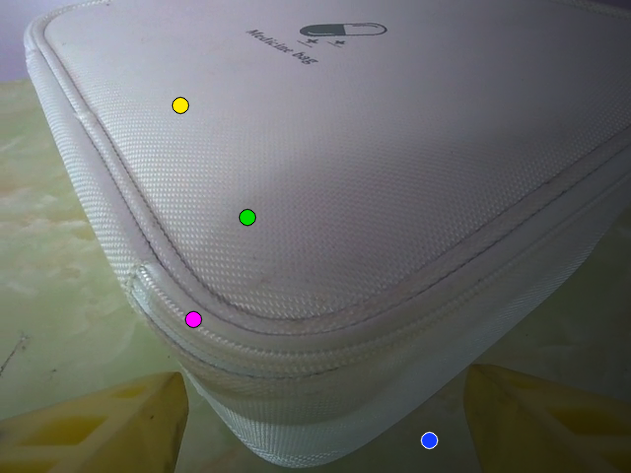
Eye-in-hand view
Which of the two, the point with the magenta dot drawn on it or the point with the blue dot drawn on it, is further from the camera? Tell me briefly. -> That's the point with the blue dot drawn on it.
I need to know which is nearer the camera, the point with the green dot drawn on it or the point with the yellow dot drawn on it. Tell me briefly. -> The nearer one is the point with the green dot drawn on it.
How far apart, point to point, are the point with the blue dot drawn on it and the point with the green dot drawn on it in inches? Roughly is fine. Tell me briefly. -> roughly 4 in
